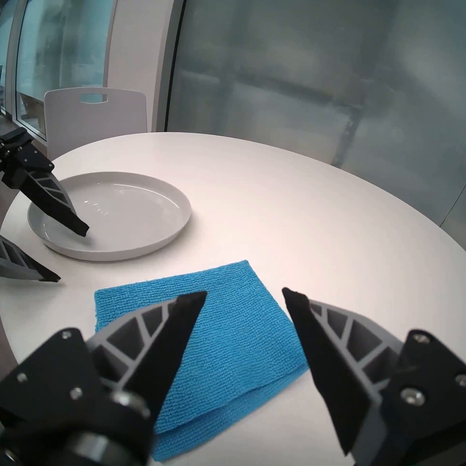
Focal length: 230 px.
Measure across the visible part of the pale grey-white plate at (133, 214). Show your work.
True size ≈ 18.3 cm
Edge pixels: (27, 216), (189, 216)
Size in the image = 189 − 27 = 162 px
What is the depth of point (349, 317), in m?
0.087
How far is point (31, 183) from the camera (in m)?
0.179
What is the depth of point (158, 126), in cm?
121.8
